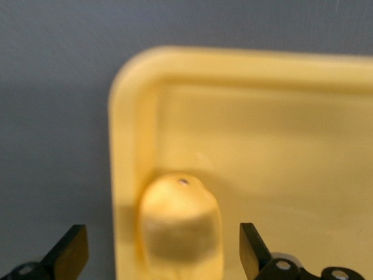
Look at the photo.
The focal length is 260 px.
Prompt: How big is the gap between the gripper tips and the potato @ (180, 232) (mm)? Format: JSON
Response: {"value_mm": 12}

